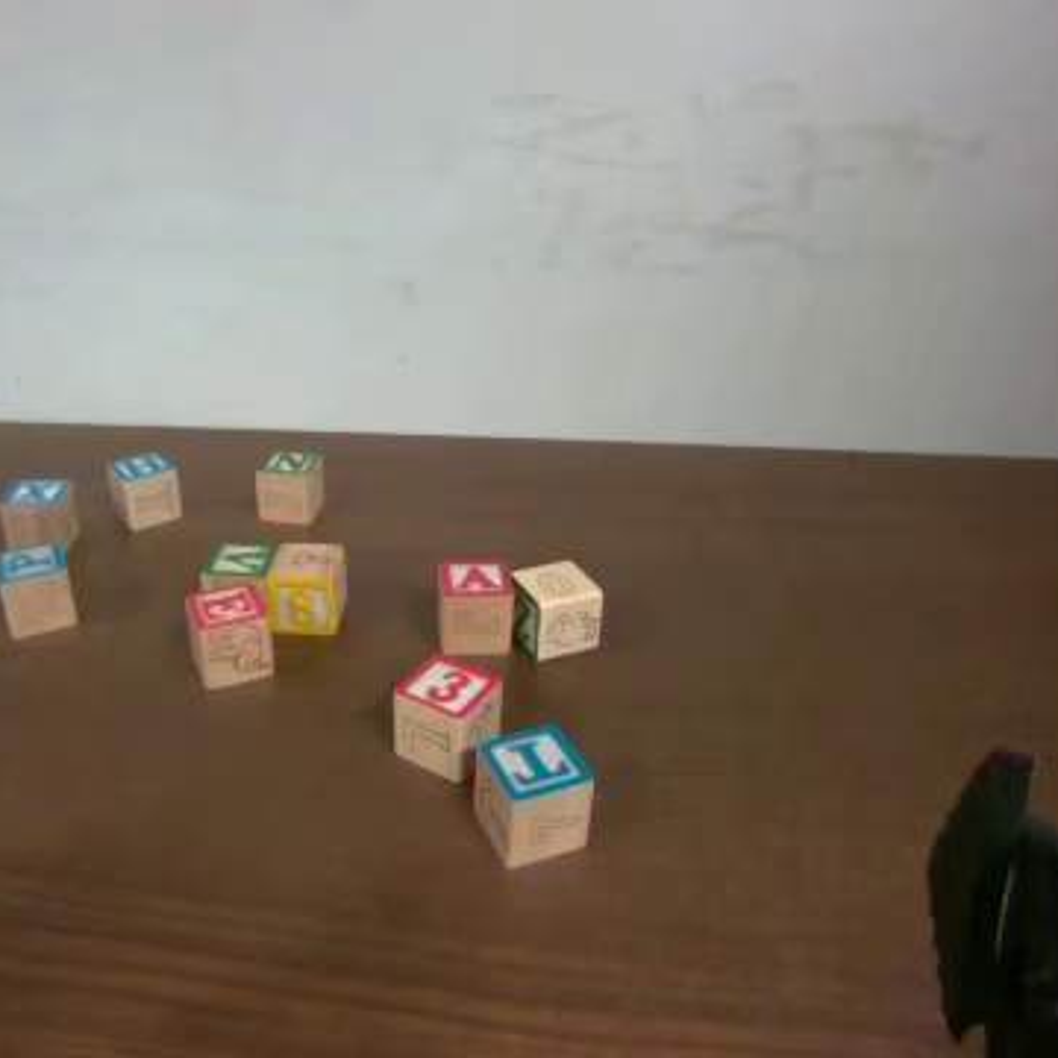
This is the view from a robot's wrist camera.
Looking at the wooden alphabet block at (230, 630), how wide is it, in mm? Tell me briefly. Close to 31 millimetres.
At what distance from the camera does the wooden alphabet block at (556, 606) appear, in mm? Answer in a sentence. The wooden alphabet block at (556, 606) sits about 405 millimetres away.
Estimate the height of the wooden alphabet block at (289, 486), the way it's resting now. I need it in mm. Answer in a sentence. I'd say 31 millimetres.
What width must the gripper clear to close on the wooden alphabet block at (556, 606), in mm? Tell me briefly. Roughly 37 millimetres.
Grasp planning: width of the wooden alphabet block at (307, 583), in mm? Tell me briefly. 34 millimetres or so.
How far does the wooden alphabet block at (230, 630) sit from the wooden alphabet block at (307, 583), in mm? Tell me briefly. Roughly 44 millimetres in a straight line.
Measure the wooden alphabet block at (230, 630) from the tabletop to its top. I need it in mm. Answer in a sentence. Its top is 32 millimetres up.
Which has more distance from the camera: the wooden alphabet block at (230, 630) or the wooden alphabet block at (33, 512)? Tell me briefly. Probably the wooden alphabet block at (33, 512).
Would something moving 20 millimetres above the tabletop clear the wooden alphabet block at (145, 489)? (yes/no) no
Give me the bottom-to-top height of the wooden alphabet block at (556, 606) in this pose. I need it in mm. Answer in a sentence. I'd say 31 millimetres.
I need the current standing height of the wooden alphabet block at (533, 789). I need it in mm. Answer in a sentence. I'd say 32 millimetres.
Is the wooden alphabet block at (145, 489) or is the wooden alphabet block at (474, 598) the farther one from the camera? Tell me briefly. Probably the wooden alphabet block at (145, 489).
